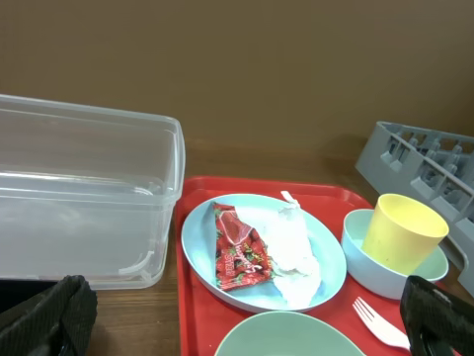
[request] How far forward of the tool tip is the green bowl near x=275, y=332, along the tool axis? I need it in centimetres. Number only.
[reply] 10.3
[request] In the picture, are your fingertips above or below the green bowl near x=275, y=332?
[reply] above
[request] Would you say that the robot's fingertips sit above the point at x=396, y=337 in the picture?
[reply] yes
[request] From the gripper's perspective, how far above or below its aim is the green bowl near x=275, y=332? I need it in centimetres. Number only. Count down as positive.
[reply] 14.9
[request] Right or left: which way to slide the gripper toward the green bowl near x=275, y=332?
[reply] right
